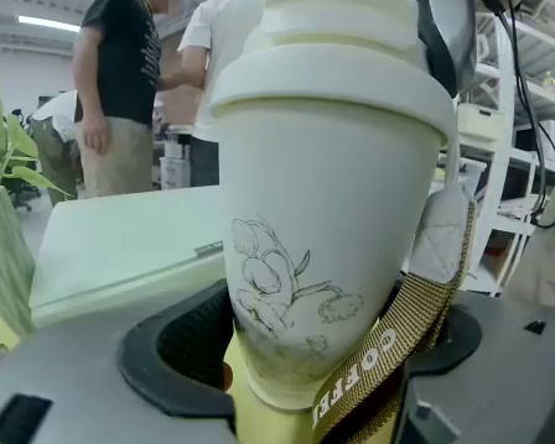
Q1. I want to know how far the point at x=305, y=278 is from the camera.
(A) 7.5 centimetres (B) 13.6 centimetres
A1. (A)

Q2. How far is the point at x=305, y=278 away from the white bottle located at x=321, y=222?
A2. 2.6 centimetres

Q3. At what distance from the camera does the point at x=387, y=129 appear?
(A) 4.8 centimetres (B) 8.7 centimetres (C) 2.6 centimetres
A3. (A)

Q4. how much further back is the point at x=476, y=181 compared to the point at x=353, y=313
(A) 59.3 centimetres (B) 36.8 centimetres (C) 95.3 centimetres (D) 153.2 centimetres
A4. (A)

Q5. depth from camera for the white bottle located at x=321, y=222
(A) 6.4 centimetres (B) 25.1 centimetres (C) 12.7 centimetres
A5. (A)

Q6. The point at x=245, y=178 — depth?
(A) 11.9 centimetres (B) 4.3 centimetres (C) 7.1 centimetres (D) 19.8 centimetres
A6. (C)

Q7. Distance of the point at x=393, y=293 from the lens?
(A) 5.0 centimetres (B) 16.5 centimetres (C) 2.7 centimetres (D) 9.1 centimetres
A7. (D)

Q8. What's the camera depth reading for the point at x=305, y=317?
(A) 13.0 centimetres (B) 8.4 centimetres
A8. (B)

